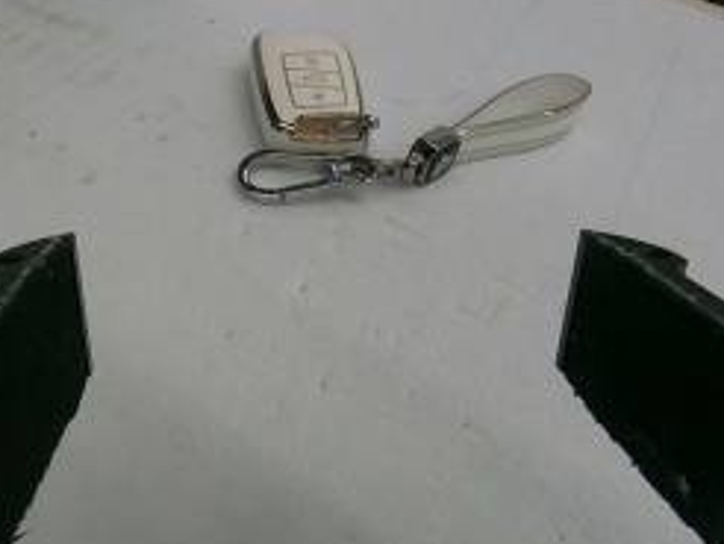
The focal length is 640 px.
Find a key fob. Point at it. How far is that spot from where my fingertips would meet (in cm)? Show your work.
Where the fingertips would meet: at (323, 342), depth: about 11.2 cm
Key fob: at (307, 86), depth: about 22.6 cm
Ahead = object depth - fingertip depth = 22.6 - 11.2 = 11.4 cm
Right of the fingertips: about 0.3 cm
Down from the fingertips: about -8.4 cm
Total distance = sqrt(ahead^2 + right^2 + down^2) = sqrt(11.4^2 + 0.3^2 + (-8.4)^2) = 14.2 cm
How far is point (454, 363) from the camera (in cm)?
17.4
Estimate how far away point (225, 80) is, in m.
0.252
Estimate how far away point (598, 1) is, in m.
0.334
